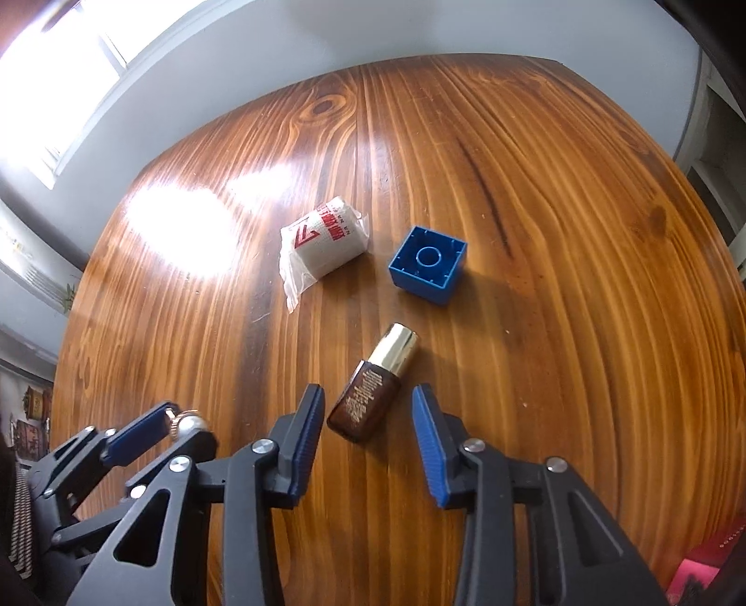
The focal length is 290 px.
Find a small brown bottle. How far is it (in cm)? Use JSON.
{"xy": [363, 402], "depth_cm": 12.5}
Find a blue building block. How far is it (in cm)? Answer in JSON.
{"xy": [425, 266], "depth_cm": 14.3}
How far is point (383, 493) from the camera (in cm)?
12.3
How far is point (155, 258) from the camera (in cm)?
26.1
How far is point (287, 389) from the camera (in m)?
0.158
